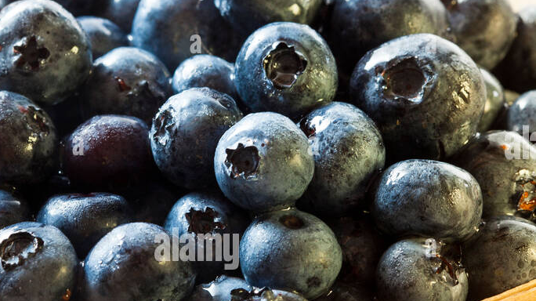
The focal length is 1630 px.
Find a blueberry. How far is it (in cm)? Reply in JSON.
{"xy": [419, 96], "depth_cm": 21.8}
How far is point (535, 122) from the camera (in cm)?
23.4
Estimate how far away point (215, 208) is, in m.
0.213
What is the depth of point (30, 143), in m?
0.219
